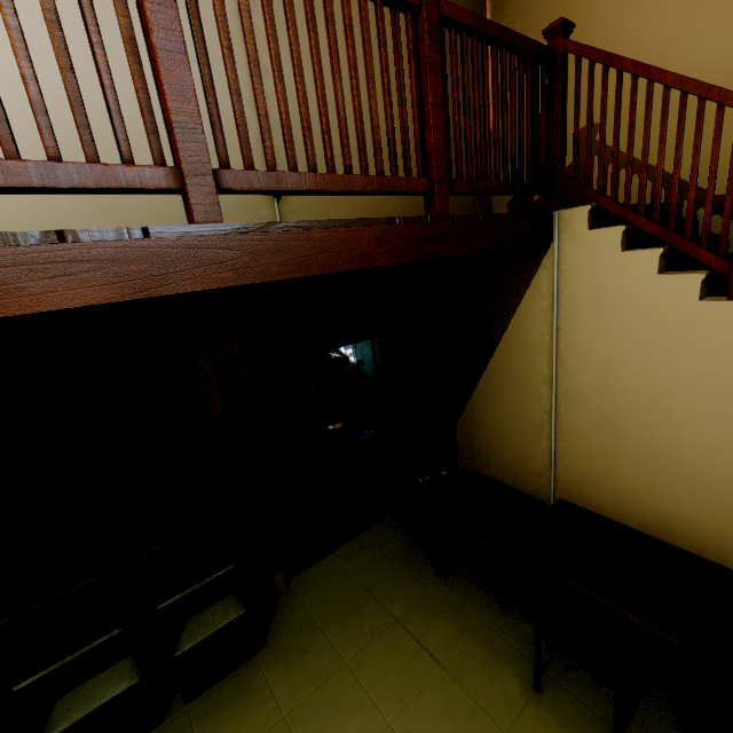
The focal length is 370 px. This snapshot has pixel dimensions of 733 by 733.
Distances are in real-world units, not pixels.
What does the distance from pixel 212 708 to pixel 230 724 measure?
20 centimetres

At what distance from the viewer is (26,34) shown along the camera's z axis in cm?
192

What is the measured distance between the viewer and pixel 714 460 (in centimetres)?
213

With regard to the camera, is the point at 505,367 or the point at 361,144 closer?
the point at 361,144

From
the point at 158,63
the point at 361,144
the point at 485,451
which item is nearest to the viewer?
the point at 158,63

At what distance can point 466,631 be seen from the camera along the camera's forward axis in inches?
112

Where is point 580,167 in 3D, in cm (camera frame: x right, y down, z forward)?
(209, -194, 358)

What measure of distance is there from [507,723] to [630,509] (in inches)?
62.3

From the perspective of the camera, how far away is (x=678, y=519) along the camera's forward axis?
235cm

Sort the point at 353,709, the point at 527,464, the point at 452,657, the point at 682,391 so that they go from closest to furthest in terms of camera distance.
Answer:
1. the point at 682,391
2. the point at 353,709
3. the point at 452,657
4. the point at 527,464

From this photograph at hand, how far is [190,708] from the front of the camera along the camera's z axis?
2.56 metres

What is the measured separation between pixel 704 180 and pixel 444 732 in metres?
4.40

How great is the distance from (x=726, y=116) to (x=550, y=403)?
2510 mm

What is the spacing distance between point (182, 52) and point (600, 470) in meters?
3.23

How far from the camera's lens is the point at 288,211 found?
290cm

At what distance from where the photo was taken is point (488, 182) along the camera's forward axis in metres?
2.04

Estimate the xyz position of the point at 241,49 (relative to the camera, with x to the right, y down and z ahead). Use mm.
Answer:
(-867, -2189, 2533)

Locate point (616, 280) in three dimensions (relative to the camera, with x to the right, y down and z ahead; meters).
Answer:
(1.56, -0.54, 2.28)

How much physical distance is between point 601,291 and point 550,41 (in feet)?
5.18

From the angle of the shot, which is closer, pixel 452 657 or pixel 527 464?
pixel 452 657

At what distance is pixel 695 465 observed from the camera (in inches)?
86.8

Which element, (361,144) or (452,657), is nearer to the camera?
(361,144)

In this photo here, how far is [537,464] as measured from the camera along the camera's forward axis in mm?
3074
